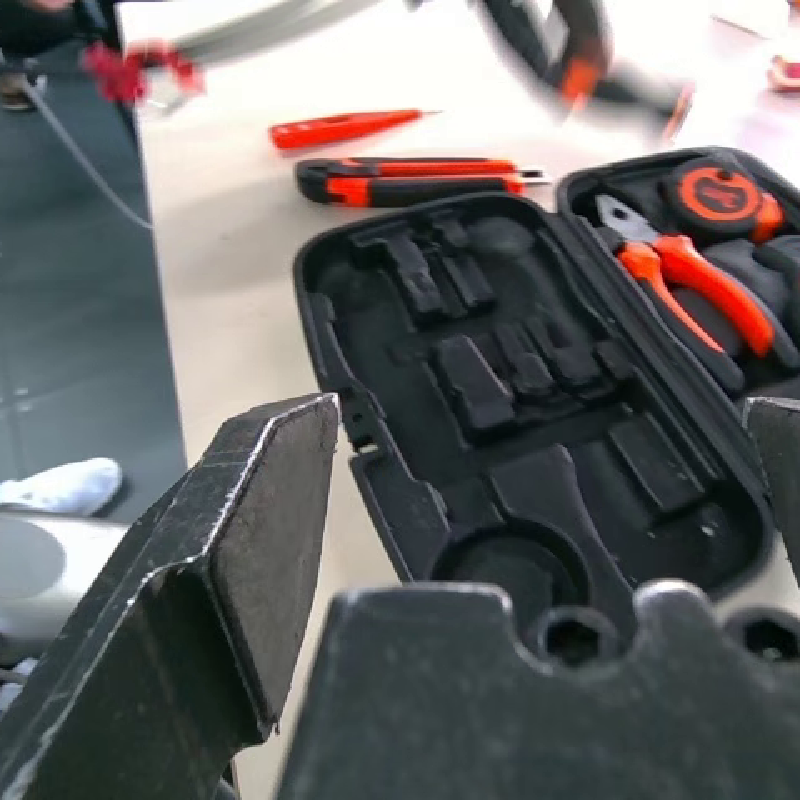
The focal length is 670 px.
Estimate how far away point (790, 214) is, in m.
0.367
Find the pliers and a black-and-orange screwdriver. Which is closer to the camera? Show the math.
Pliers: at (659, 259), depth ≈ 33.2 cm
Black-and-orange screwdriver: at (344, 182), depth ≈ 37.4 cm
Compare the depths: 33.2 < 37.4
Answer: pliers
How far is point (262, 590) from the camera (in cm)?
6.8
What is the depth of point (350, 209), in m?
0.388
